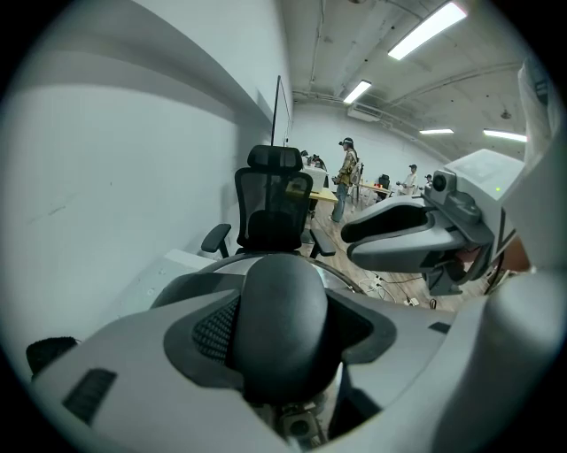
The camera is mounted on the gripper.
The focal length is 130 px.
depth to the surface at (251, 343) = 2.7 inches
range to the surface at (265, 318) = 3.2 inches
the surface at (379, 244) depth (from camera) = 3.6 inches
